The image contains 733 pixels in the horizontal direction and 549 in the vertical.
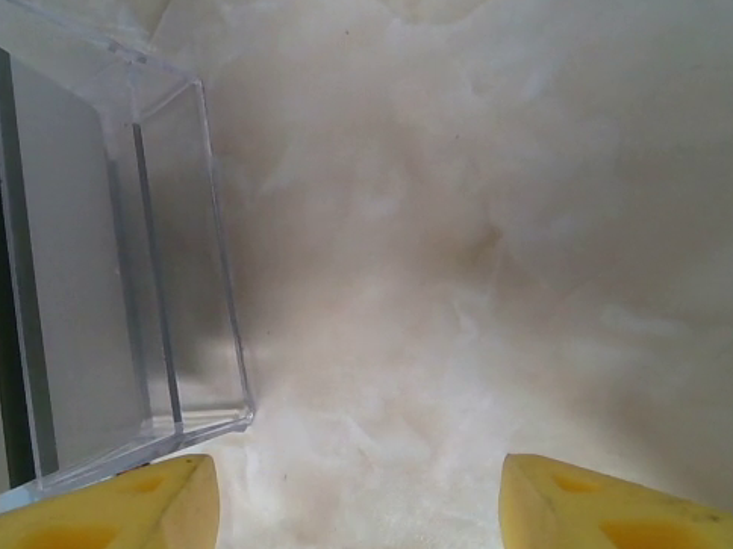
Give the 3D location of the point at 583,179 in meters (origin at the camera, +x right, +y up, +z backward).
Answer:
(0.038, 0.017, -0.103)

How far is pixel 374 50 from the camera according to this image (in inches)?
5.19

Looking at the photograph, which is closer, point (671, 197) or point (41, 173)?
point (671, 197)

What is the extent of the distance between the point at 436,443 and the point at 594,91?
7.6 cm

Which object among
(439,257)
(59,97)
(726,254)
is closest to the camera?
(726,254)

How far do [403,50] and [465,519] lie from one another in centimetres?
9.9

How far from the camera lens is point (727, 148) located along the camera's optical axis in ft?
0.290

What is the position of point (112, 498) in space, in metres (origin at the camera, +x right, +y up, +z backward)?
(-0.032, -0.028, -0.075)

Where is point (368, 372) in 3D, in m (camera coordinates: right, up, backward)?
(0.000, -0.023, -0.139)

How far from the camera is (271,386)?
0.533 feet

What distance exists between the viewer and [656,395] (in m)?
0.098

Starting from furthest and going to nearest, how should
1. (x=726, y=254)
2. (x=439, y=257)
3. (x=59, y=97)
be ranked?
1. (x=59, y=97)
2. (x=439, y=257)
3. (x=726, y=254)

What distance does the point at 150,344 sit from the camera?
185 mm

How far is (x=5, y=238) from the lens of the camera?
0.126 metres

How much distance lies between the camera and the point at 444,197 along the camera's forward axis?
0.401ft

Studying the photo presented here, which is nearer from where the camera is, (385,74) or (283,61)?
(385,74)

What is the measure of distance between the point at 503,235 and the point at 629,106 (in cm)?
3.1

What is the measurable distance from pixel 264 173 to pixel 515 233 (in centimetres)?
7.5

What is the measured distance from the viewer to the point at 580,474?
0.083 m

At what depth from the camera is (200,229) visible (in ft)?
0.592

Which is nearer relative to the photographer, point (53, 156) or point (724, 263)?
point (724, 263)

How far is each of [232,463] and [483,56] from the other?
0.132 metres

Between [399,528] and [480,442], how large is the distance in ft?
0.106
